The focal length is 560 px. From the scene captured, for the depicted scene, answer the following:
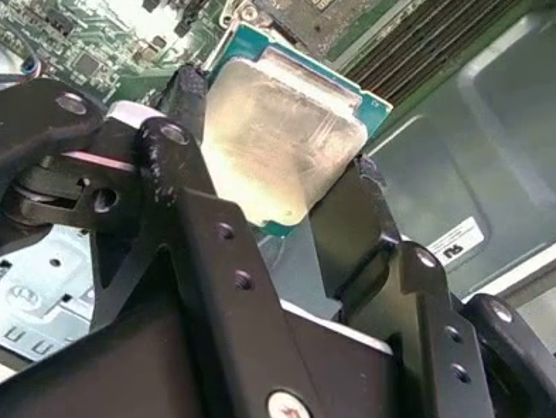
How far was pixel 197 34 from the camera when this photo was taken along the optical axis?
1.006 feet

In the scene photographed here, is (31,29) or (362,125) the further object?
(31,29)

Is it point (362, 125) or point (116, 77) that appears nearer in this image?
point (362, 125)

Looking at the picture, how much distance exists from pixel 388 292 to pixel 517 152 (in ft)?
0.594

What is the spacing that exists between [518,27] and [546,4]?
0.67 inches

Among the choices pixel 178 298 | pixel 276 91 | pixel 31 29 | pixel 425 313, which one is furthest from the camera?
pixel 31 29

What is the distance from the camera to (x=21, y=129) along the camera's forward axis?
0.086 meters

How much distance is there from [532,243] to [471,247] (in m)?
0.031

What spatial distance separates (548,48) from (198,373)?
0.932 feet

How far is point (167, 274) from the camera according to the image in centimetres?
8.9

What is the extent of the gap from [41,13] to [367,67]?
0.184 meters

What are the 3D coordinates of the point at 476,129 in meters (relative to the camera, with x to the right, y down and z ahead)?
(0.101, -0.041, 0.295)

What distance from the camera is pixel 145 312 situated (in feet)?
0.247

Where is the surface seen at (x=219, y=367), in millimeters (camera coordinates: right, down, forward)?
(-7, 18, 65)

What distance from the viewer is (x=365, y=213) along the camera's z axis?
137 mm

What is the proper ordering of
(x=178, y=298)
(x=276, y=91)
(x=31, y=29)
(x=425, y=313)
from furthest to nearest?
(x=31, y=29) → (x=276, y=91) → (x=425, y=313) → (x=178, y=298)

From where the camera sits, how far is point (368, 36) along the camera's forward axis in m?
0.310

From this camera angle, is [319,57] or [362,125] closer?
[362,125]

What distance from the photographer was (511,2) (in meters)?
0.303

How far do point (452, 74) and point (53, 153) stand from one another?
0.285 metres

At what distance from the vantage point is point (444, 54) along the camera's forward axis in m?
0.319

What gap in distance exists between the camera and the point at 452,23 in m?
0.309

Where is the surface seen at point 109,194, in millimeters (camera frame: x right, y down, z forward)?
(-33, -3, 106)
